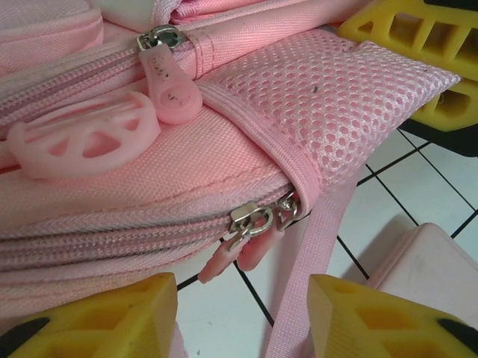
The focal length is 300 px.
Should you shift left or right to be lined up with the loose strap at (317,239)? right
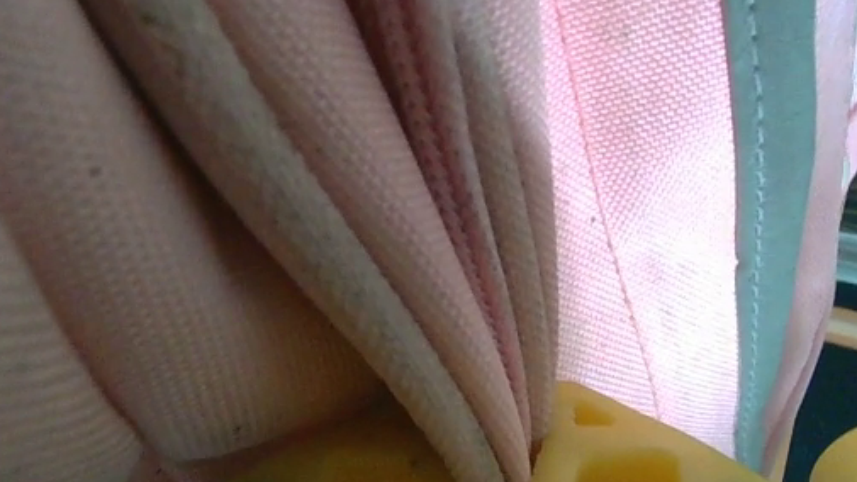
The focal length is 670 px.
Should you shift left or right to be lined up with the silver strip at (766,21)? right
